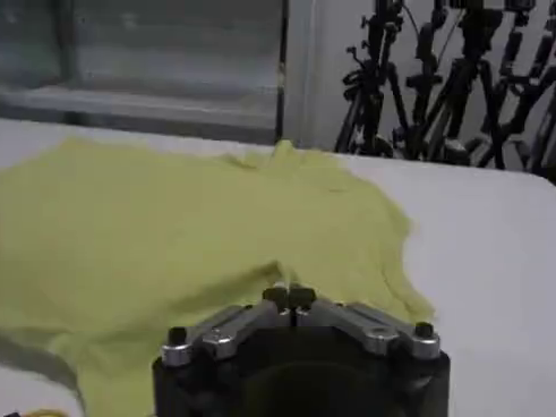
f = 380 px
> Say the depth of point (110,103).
About 114.3 cm
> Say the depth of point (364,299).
About 30.1 cm
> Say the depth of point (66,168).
About 51.0 cm
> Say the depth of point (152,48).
About 141.6 cm
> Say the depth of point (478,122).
About 123.1 cm
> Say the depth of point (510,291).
About 32.2 cm
